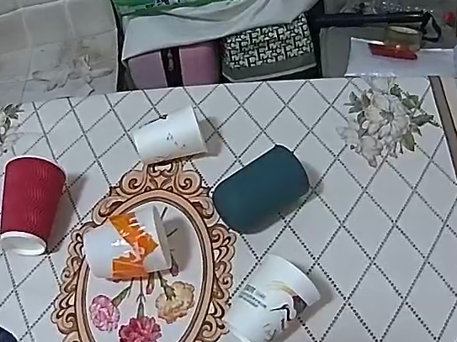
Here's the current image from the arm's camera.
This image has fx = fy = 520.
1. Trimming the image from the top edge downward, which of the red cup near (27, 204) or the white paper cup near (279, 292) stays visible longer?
The white paper cup.
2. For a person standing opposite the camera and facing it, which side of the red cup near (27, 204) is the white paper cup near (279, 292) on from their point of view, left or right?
Left.
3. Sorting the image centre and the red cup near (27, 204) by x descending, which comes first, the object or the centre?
The centre.
